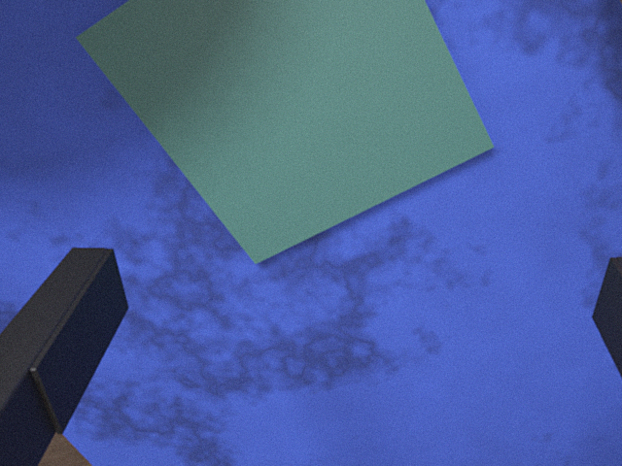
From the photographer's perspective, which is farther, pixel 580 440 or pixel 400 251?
pixel 580 440

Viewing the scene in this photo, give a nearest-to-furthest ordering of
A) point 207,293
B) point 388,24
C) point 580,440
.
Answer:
point 388,24 → point 207,293 → point 580,440

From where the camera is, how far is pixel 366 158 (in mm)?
182

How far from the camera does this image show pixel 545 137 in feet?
0.58

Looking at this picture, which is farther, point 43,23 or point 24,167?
point 24,167

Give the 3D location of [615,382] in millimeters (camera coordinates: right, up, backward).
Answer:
(125, -61, -231)

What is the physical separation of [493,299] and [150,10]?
5.92 inches

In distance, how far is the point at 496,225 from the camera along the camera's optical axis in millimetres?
196

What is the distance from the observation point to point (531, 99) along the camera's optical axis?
0.17 meters

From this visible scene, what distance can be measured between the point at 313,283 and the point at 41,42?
0.382 ft

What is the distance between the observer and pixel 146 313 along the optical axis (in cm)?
22.5

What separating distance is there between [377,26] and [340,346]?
0.12m

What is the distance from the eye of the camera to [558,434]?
9.80 inches

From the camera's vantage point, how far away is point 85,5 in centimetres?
16.6

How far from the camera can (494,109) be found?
0.17 m

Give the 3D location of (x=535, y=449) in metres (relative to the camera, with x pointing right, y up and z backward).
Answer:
(0.101, -0.097, -0.255)

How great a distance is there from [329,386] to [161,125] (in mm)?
127
